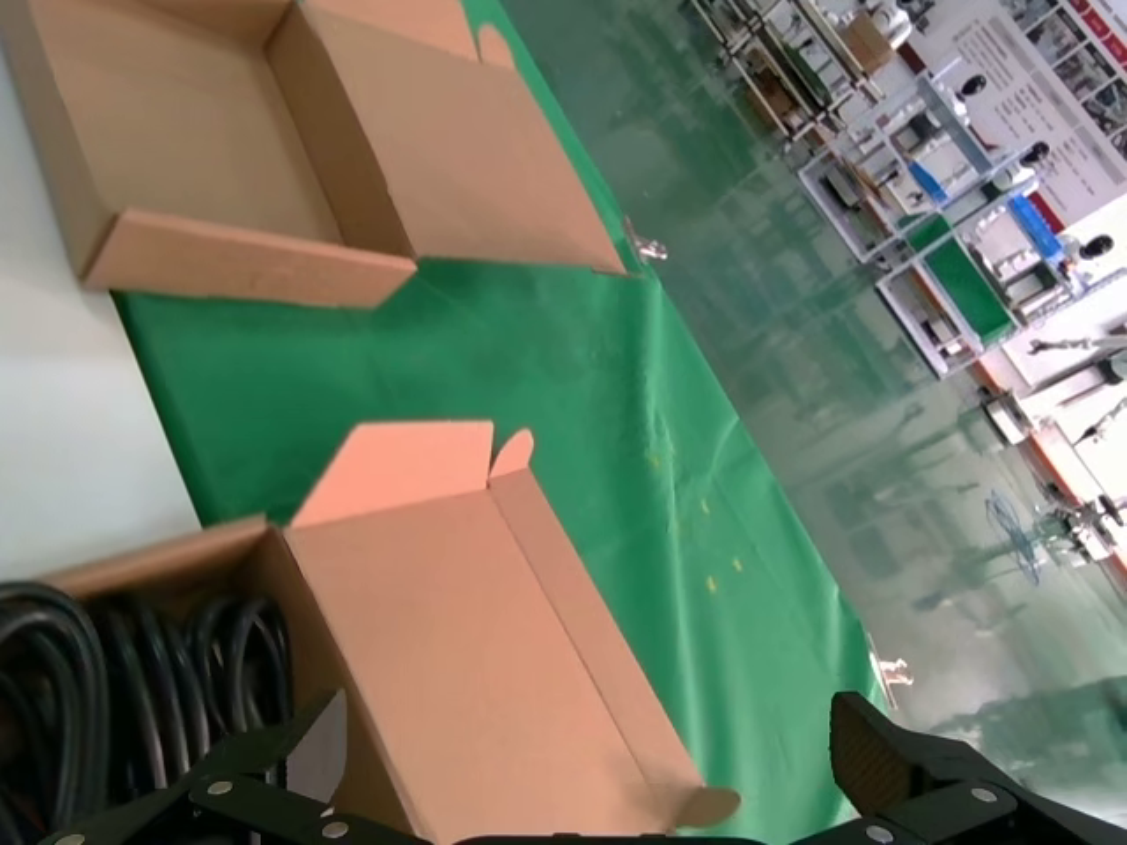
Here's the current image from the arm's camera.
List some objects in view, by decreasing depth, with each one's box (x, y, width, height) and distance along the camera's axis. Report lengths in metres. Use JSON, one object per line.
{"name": "brown cardboard box", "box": [747, 70, 51, 57], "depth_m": 4.962}
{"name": "metal frame cart", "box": [690, 0, 194, 146], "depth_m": 4.961}
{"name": "metal frame cart", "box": [798, 63, 225, 201], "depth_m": 4.697}
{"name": "brown cardboard box", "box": [842, 12, 53, 62], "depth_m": 4.494}
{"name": "metal frame cart", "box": [877, 192, 246, 186], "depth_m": 4.283}
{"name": "brown cardboard box", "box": [0, 0, 623, 305], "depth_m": 0.481}
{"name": "brown cardboard box", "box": [55, 422, 683, 423], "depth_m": 0.340}
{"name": "black coiled cable", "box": [0, 583, 292, 262], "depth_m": 0.224}

